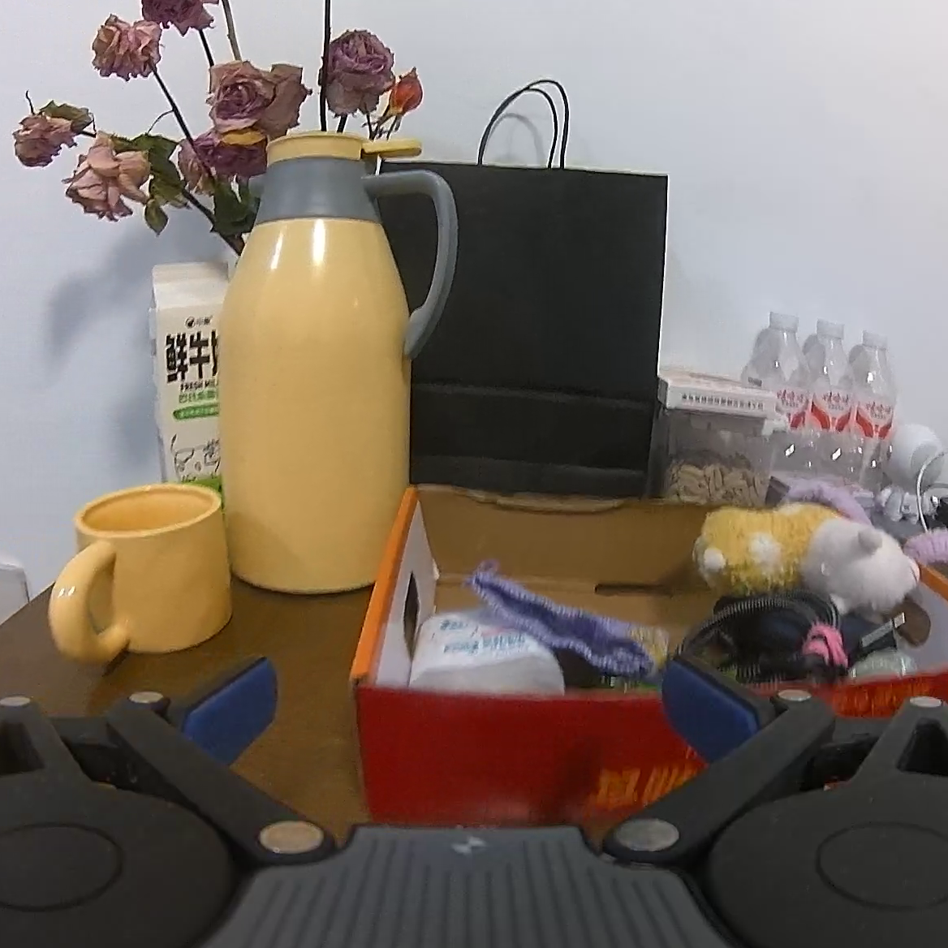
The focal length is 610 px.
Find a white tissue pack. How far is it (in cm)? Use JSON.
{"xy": [484, 656], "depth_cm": 25.3}
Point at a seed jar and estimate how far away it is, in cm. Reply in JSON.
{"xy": [715, 449], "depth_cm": 50.8}
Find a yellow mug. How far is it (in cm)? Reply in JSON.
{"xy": [151, 579], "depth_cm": 30.4}
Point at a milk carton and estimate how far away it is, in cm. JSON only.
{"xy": [187, 376], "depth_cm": 45.5}
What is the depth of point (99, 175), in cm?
34.6
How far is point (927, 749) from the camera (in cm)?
7.4
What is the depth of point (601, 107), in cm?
52.4
